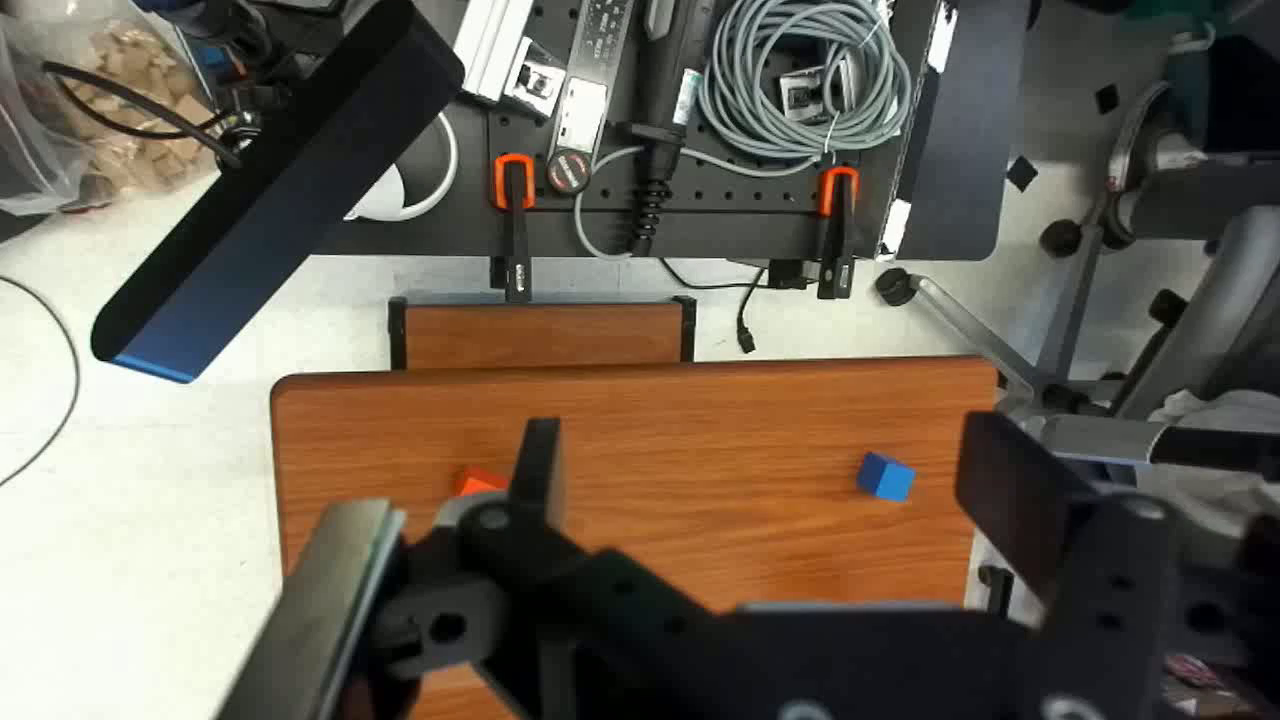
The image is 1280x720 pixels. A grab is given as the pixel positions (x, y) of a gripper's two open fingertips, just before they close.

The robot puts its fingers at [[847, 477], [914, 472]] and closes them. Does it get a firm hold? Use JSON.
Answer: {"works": true}

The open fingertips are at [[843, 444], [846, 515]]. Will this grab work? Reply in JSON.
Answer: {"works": false, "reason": "misses"}

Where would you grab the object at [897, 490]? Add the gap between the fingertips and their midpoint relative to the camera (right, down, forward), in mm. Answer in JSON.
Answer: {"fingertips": [[881, 436], [884, 505]], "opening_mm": 66, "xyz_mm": [212, 96, 639]}

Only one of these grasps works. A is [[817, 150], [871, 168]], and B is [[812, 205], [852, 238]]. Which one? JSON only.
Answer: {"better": "B", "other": "slips"}

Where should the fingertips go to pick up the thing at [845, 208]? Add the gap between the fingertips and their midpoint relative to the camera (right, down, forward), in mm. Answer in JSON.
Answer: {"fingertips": [[800, 262], [862, 208]], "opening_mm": 71, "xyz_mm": [162, -106, 621]}

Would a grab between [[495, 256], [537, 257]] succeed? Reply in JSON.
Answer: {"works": true}

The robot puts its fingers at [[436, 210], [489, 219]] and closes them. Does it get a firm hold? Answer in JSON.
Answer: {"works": false, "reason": "misses"}

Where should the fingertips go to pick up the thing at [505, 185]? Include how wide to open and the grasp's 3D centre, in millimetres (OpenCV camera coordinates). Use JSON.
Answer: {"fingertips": [[491, 227], [537, 229]], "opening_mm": 34, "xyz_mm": [-95, -100, 555]}

